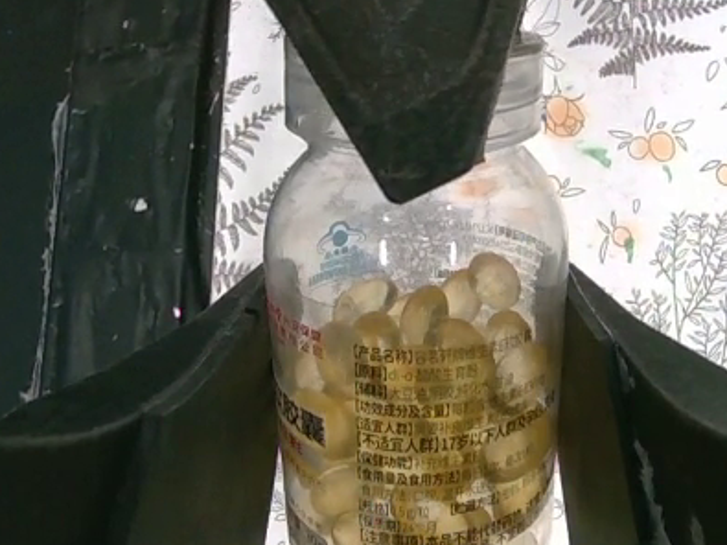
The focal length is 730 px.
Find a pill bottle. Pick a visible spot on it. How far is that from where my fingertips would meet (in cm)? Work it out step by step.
Where the fingertips would meet: pixel (422, 276), depth ≈ 14.9 cm
Pill bottle: pixel (418, 312), depth ≈ 10.0 cm
Forward = object depth − fingertip depth = 10.0 − 14.9 = -4.9 cm
Right of the fingertips ≈ 0.0 cm
Down from the fingertips ≈ -0.1 cm
Straight-line distance = √(forward² + right² + down²) = √((-4.9)² + 0.0² + (-0.1)²) = 4.9 cm
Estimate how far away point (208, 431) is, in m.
0.09
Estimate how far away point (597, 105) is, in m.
0.32
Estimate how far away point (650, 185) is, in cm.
30.8
